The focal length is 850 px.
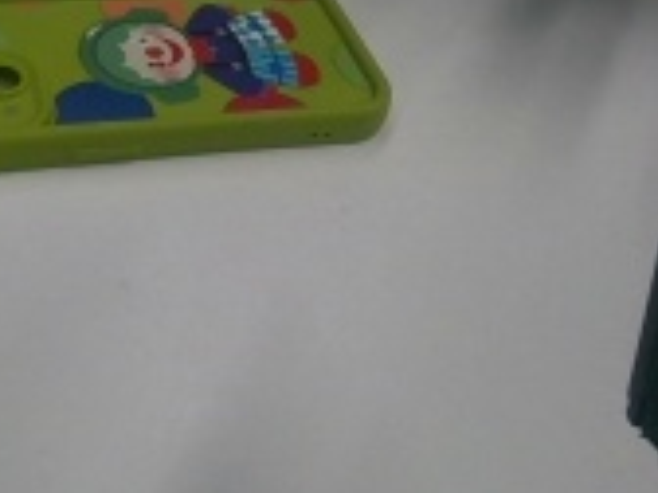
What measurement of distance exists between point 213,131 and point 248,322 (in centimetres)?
6.4

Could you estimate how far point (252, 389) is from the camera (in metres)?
0.210

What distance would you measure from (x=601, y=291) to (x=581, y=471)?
2.43 inches

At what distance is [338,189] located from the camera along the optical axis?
0.868ft

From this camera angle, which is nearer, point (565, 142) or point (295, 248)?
point (295, 248)

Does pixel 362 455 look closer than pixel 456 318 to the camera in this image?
Yes

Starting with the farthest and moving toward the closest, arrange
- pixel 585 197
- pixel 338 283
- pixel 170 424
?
pixel 585 197
pixel 338 283
pixel 170 424

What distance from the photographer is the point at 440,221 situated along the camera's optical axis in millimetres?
268

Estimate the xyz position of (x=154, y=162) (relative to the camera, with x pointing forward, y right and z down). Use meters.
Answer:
(0.250, -0.052, -0.025)

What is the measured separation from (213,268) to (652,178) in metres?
0.159

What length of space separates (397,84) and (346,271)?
3.67 inches

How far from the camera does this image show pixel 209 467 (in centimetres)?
19.4

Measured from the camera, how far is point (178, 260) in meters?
0.229

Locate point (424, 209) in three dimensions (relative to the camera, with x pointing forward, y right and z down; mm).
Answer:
(269, 27, -12)

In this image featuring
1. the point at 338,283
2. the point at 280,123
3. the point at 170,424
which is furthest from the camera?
the point at 280,123

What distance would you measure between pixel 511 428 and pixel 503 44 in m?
0.169

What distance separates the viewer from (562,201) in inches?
11.36

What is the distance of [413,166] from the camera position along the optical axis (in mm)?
281

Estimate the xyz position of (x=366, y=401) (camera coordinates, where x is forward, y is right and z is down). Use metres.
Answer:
(0.218, 0.008, 0.038)

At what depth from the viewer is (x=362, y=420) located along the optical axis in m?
0.214

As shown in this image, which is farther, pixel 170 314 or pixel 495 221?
pixel 495 221

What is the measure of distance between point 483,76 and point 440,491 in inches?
6.60

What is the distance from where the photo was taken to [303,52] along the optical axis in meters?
0.288
